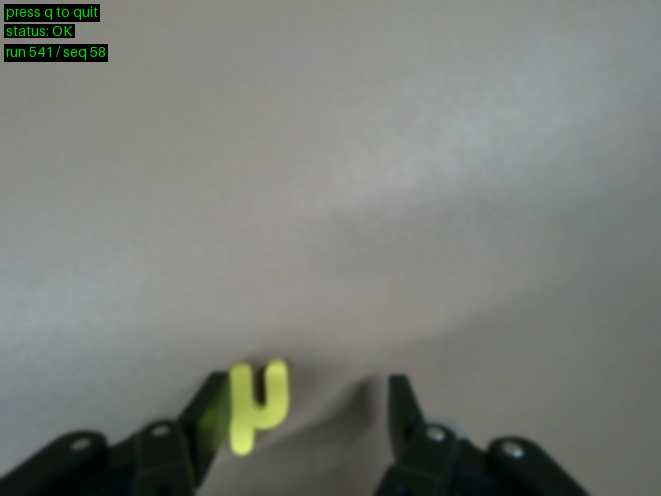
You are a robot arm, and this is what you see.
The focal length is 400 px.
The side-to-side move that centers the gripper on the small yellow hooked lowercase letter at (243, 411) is 0.025 m left.
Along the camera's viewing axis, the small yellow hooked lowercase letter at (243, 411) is 0.156 m out.
